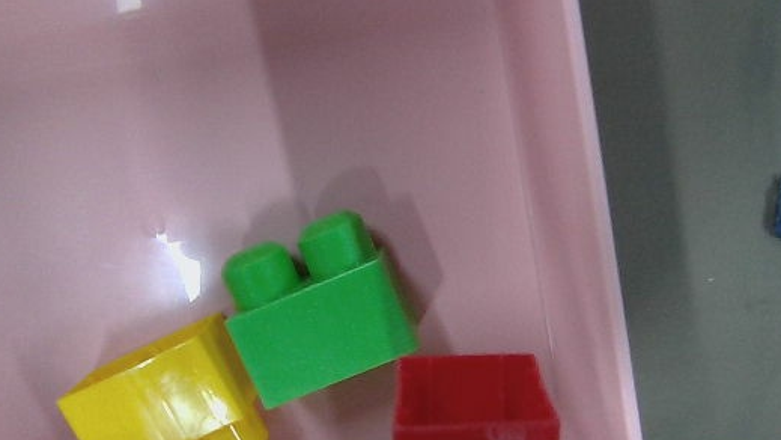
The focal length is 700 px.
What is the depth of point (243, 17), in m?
0.276
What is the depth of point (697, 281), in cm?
28.9
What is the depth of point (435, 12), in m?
0.274
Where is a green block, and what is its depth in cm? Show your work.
Position in the image: (309, 332)
Endpoints: (233, 339), (391, 275)
Apparent span = sqrt((391 - 233)^2 + (339 - 275)^2) = 170 px
Real span ≈ 6.4 cm
Distance from the camera = focal length * real span / apparent span = 700 * 6.4 / 170 = 26.4 cm
